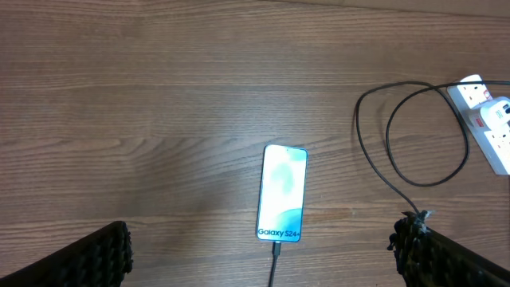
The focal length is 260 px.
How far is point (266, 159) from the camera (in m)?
0.441
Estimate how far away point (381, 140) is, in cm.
48.8
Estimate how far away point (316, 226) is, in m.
0.451
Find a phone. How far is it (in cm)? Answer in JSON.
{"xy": [285, 159], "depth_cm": 44.6}
